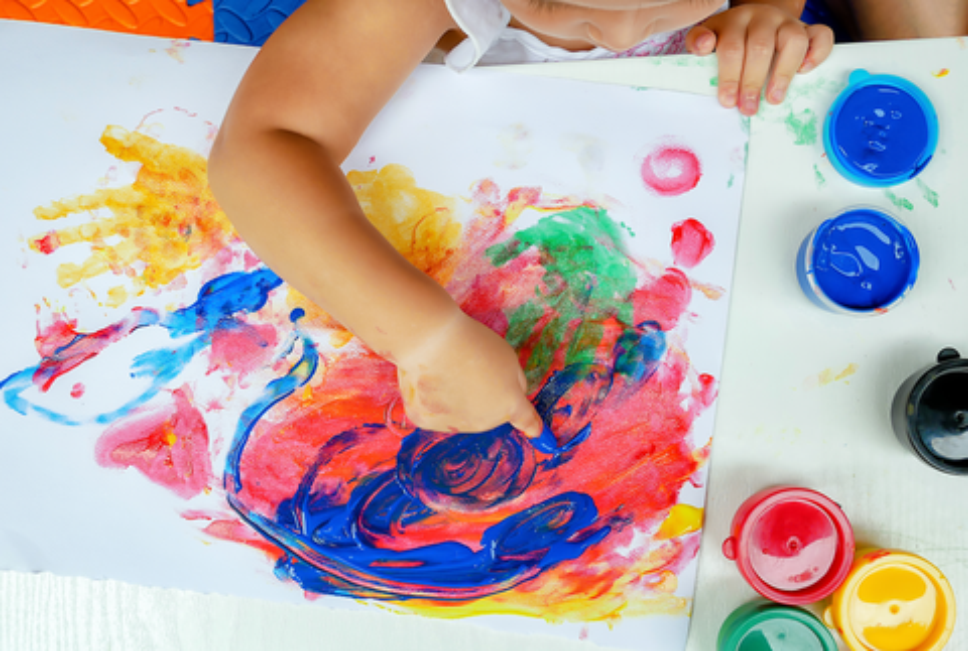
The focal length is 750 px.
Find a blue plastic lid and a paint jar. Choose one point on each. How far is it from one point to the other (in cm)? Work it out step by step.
Blue plastic lid: pixel (880, 129), depth ≈ 31.9 cm
Paint jar: pixel (791, 545), depth ≈ 30.3 cm
Offset across the image ≈ 17.8 cm
Depth offset = 31.9 − 30.3 = 1.6 cm
Total distance = √(offset across the image² + depth offset²) = √(17.8² + 1.6²) = 17.9 cm
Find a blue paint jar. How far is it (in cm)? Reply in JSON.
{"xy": [858, 263], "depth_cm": 30.9}
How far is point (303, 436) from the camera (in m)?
0.32
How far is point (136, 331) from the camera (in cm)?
32.0
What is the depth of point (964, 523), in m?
0.32
